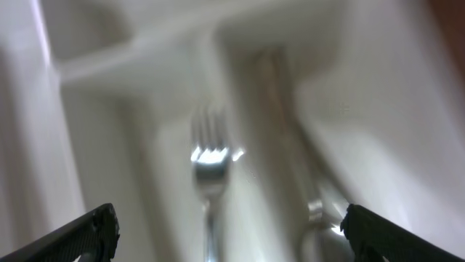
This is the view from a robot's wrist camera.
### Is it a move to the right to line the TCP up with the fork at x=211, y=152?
No.

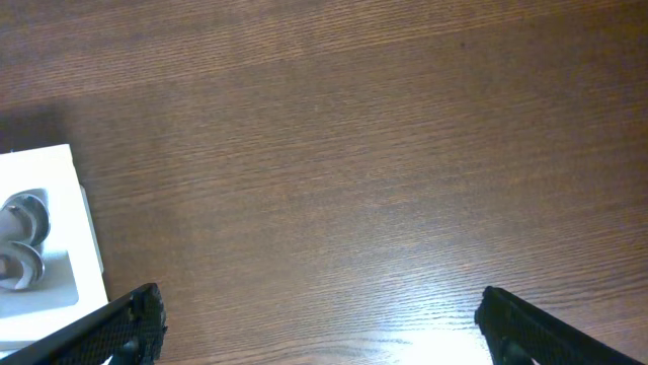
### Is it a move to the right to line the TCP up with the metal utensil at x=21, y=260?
No.

